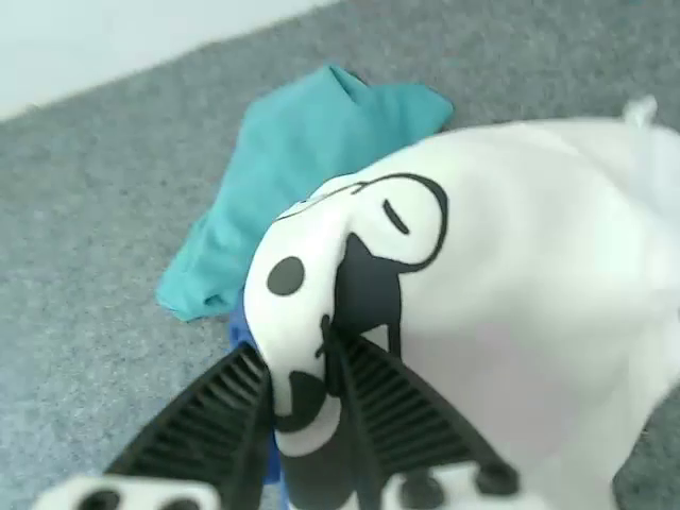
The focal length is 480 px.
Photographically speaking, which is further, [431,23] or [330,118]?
[431,23]

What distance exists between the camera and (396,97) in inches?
13.92

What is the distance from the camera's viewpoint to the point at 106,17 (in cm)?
40.6

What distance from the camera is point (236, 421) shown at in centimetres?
9.5

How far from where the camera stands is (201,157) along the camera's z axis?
1.348 feet

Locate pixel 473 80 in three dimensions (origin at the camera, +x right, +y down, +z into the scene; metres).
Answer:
(0.107, -0.141, 0.382)

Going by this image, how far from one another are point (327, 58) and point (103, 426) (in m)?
0.34

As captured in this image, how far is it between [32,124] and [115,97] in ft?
0.29

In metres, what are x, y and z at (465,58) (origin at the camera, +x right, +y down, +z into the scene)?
(0.103, -0.160, 0.388)

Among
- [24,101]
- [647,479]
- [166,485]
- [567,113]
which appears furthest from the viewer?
[24,101]

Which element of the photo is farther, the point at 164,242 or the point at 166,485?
the point at 164,242

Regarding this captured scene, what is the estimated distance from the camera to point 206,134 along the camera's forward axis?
0.42 m

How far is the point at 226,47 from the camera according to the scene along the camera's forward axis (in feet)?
1.45

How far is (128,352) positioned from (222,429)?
0.31 meters

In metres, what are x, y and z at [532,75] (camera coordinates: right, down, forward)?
(0.150, -0.140, 0.372)

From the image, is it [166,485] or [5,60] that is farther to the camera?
[5,60]

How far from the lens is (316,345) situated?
0.398 feet

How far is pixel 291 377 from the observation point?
0.12 m

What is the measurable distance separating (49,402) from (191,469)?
1.173ft

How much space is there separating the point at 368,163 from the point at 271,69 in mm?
152

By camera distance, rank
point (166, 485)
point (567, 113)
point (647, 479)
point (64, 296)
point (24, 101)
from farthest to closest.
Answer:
point (24, 101) > point (64, 296) > point (567, 113) > point (647, 479) > point (166, 485)

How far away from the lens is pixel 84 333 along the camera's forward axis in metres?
0.38

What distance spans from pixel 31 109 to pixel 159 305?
259 mm
